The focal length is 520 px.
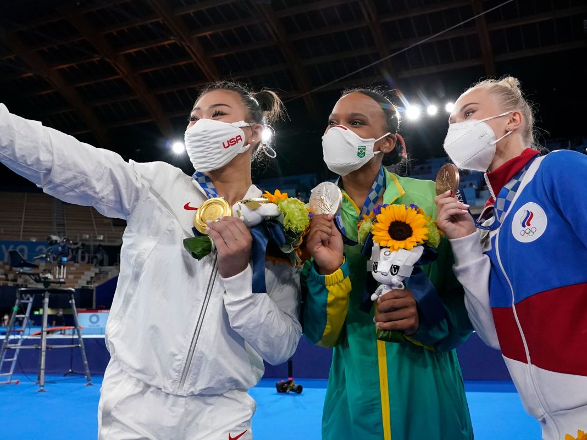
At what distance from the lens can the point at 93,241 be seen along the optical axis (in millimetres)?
25715

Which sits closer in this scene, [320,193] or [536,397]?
[536,397]

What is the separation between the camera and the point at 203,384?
1704 millimetres

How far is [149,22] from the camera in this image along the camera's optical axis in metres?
19.3

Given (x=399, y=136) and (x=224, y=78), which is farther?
(x=224, y=78)

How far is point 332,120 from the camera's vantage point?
2301 mm

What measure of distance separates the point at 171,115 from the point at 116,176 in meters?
22.5

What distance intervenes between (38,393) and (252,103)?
627 centimetres

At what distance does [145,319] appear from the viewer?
68.9 inches

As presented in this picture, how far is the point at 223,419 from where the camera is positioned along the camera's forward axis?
1.73 meters

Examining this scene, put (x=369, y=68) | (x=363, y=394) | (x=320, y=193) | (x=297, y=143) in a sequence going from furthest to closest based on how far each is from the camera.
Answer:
(x=297, y=143)
(x=369, y=68)
(x=320, y=193)
(x=363, y=394)

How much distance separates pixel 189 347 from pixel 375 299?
2.04 ft

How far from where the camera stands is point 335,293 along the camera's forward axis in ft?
5.70

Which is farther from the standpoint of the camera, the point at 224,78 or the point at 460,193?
the point at 224,78

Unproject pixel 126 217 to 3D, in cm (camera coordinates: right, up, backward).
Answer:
(-60, 1, -194)

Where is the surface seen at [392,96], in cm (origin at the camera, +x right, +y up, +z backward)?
(52, 65, -271)

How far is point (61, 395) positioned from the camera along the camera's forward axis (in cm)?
681

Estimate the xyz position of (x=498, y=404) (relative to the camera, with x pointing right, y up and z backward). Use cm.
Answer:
(217, -195, -543)

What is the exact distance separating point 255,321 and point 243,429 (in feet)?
1.26

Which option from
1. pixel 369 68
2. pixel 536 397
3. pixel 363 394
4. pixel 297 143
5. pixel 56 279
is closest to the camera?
pixel 536 397

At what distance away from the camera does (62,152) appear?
171 cm

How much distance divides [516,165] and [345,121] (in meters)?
0.77

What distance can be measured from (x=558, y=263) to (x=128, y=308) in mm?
1375
